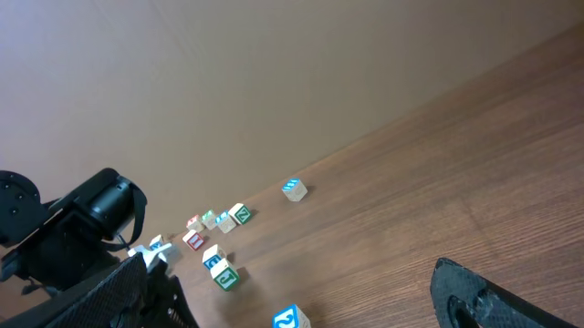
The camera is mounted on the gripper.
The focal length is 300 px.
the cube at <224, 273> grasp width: 4.2 centimeters
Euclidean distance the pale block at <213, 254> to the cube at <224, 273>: 6.3 centimeters
